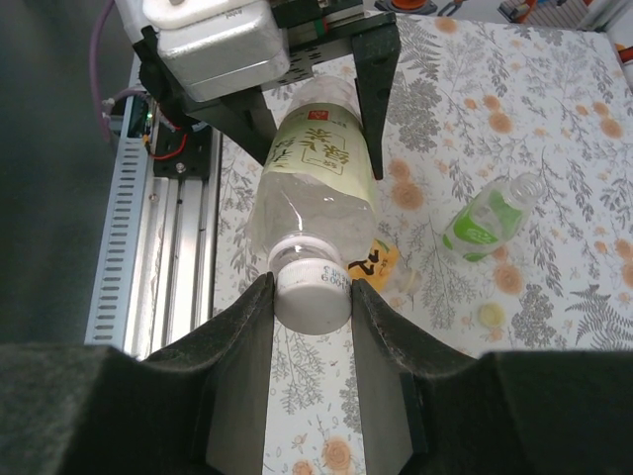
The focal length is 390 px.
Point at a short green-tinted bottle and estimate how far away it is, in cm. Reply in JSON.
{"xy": [485, 220], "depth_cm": 41.9}
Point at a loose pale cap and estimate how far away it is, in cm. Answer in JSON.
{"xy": [488, 316], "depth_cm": 49.0}
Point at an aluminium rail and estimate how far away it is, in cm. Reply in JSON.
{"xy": [148, 257], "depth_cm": 46.1}
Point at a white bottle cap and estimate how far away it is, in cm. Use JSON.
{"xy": [314, 290], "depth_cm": 13.7}
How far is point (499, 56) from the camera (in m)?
0.68
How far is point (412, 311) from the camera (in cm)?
48.0
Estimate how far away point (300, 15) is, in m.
0.13
